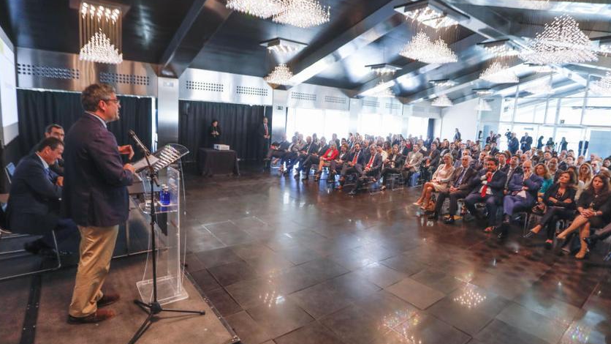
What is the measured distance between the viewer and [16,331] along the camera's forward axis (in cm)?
211

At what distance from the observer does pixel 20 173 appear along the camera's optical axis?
107 inches

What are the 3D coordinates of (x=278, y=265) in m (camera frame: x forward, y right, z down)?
(3.45, -0.29, 1.00)

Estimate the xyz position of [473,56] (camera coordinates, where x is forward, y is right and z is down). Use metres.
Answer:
(10.17, 5.30, -3.62)

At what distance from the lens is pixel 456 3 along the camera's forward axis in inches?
217

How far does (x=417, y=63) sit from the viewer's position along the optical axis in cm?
1012

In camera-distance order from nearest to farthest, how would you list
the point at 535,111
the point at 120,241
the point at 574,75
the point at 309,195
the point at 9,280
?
1. the point at 9,280
2. the point at 120,241
3. the point at 309,195
4. the point at 574,75
5. the point at 535,111

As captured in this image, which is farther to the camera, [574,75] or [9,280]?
[574,75]

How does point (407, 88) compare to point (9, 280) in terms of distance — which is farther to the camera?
point (407, 88)

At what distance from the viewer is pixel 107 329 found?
7.14ft

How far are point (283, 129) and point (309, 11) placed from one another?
286 inches

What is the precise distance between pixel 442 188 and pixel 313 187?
113 inches

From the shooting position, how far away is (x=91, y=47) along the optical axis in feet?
15.9

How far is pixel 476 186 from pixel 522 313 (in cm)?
284

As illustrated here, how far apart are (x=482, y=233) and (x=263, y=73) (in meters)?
7.82

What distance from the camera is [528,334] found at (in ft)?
8.25

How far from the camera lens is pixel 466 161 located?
18.1ft

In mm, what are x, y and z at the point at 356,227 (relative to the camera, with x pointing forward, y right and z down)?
(4813, 759, 836)

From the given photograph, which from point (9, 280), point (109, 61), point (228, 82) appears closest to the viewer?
point (9, 280)

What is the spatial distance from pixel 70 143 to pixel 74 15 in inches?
202

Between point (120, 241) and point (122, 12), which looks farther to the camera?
point (122, 12)

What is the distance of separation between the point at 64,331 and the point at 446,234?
4.54 metres

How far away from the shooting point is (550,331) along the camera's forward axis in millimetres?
2571
